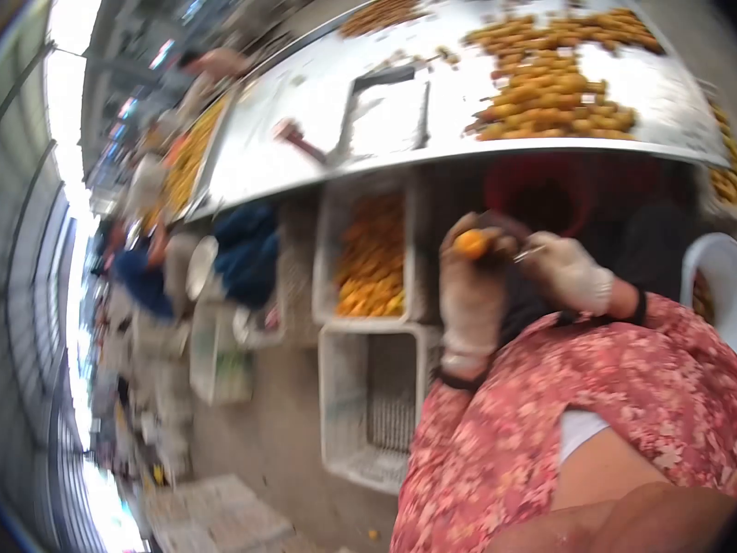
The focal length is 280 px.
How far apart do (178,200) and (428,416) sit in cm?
184.7

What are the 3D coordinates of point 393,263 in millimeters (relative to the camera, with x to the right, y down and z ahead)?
(79, -40, 878)

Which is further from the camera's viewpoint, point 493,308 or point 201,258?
point 201,258

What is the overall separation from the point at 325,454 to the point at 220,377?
832mm

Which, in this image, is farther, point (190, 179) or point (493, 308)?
point (190, 179)

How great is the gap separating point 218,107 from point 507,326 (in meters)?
2.07

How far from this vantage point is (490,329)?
315 millimetres

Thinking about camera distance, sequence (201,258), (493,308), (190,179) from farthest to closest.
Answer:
(190,179), (201,258), (493,308)

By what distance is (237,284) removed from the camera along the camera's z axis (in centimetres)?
101.3

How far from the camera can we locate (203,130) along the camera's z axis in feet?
4.95

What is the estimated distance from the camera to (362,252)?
97.6cm

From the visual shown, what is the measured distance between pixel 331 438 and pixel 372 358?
0.33 meters

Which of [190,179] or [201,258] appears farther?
[190,179]

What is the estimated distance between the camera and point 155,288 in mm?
1553

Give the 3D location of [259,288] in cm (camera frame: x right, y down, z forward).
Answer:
(-40.6, 4.4, 100.0)

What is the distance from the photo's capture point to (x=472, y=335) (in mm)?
317

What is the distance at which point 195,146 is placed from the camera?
4.912ft

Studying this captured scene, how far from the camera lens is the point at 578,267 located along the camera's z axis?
24.5 cm

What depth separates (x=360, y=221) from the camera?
3.476 ft

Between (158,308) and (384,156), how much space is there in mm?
2077

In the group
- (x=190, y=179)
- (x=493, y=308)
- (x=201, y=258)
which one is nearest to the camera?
(x=493, y=308)

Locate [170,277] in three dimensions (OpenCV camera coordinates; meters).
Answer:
(-1.269, 0.005, 1.482)

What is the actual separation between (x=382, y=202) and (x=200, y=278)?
1021mm
